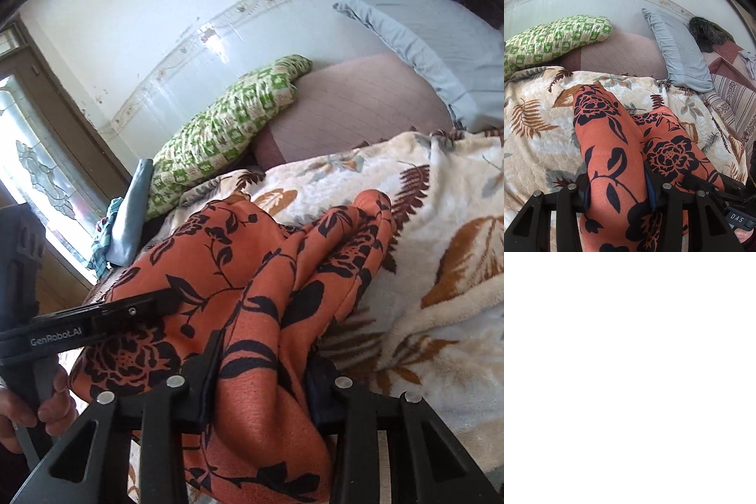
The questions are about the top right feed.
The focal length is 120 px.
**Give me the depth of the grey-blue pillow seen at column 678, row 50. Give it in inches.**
Depth: 18.5 inches.

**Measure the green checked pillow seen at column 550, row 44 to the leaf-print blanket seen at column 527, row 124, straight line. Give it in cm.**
Roughly 32.1 centimetres in a straight line.

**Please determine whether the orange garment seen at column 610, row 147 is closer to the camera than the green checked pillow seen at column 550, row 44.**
Yes.

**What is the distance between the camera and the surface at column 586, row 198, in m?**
0.068 metres, roughly.

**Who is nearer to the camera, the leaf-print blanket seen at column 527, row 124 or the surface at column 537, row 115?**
It looks like the leaf-print blanket seen at column 527, row 124 is nearer.

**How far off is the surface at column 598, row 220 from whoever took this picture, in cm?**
About 6.2 centimetres.

